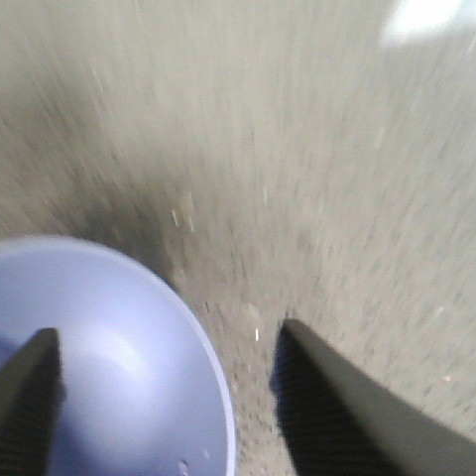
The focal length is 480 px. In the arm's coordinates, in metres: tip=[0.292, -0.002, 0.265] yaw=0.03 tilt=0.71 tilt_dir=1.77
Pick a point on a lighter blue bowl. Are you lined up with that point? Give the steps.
Lighter blue bowl: pixel (146, 411)
Spot straight below the gripper: (203, 374)
Error right in the picture ≈ -0.034 m
Error up in the picture ≈ -0.013 m
Picture right, in the arm's axes = (cos(yaw), sin(yaw)) = (cos(0.03), sin(0.03)) = (1.000, 0.030)
Picture up, in the arm's axes = (-sin(yaw), cos(yaw)) = (-0.030, 1.000)
Move = error right × picture right + error up × picture up = -0.034 × (1.000, 0.030) + (-0.013) × (-0.030, 1.000) = (-0.034, -0.014) m
New position = tip + move = (0.292, -0.002) + (-0.034, -0.014) = (0.258, -0.016) m
Length of the move = √((-0.034)² + (-0.014)²) = 0.037 m
Lined up (within 0.02 m)? 0.037 ≥ 0.02, so no
